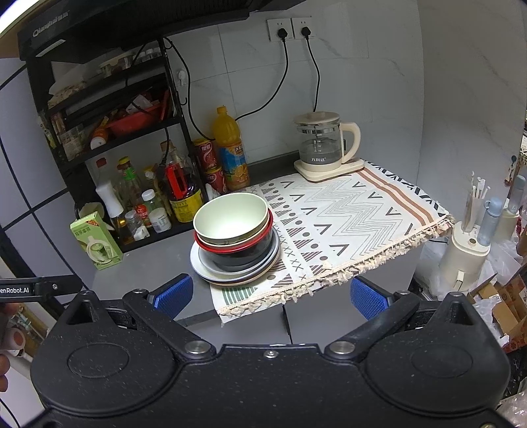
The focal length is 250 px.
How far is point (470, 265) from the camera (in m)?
0.710
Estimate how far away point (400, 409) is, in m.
0.034
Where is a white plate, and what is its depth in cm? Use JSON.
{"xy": [198, 266], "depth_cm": 48.9}
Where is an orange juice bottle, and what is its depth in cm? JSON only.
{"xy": [226, 129], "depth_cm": 67.0}
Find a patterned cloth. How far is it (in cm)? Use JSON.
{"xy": [339, 227], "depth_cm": 56.5}
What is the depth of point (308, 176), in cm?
74.8
